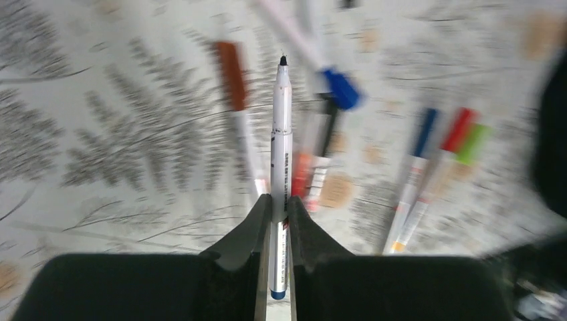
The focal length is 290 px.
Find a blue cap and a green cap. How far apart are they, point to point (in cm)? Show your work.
Blue cap: at (345, 93), depth ≈ 18.6 cm
Green cap: at (479, 132), depth ≈ 26.3 cm
Gap across the image ≈ 14.1 cm
Depth gap = 26.3 − 18.6 = 7.7 cm
Straight-line distance = √(gap across the image² + depth gap²) = √(14.1² + 7.7²) = 16.1 cm
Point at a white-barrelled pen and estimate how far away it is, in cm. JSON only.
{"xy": [282, 135], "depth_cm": 13.1}
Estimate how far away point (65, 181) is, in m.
0.159
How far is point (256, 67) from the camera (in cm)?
18.2
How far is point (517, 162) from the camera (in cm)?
30.8
